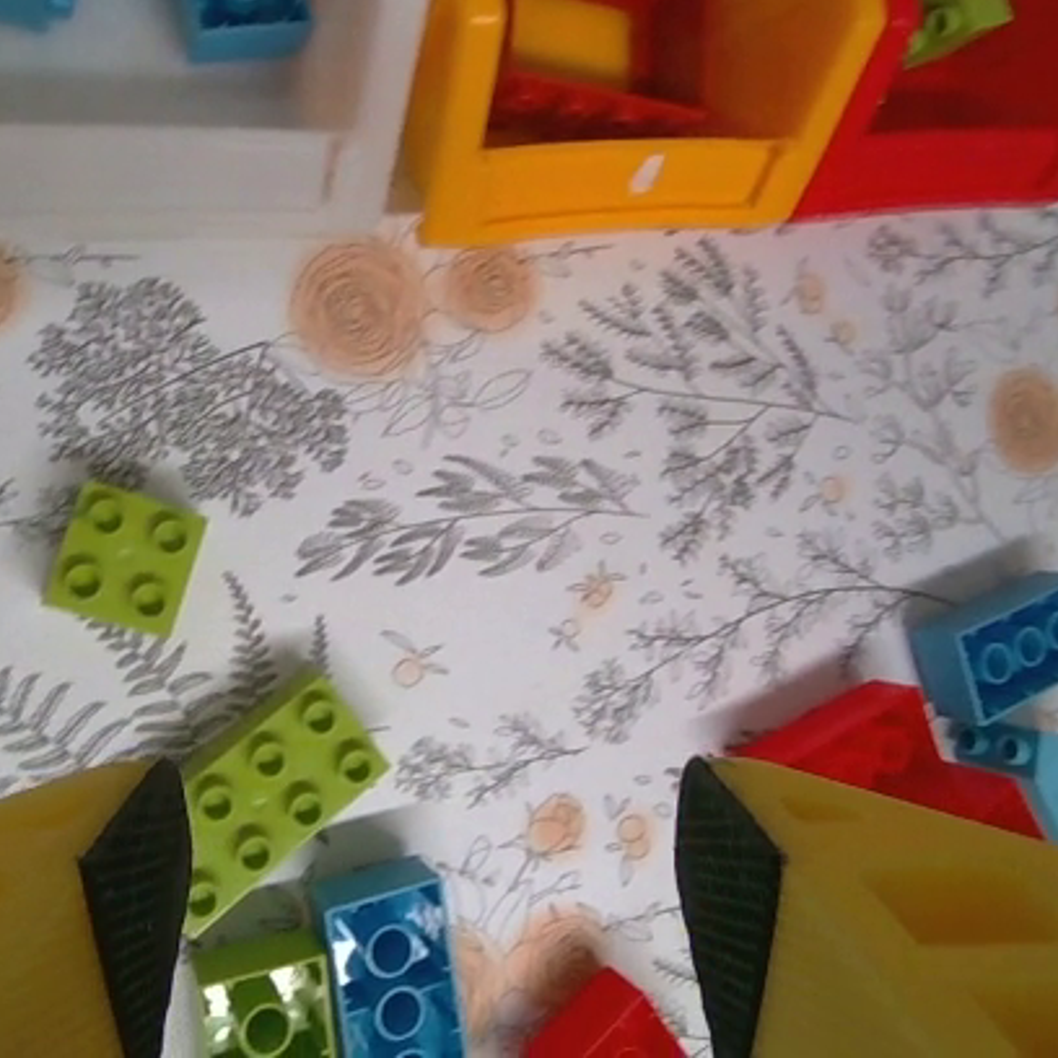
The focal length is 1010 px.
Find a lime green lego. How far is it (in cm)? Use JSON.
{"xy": [296, 761], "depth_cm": 25.4}
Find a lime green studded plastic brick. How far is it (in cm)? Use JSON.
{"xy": [130, 545], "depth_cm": 24.5}
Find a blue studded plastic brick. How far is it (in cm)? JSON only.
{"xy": [385, 916], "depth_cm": 25.5}
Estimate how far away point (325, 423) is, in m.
0.28
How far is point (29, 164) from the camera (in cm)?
22.4
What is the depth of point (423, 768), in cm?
28.5
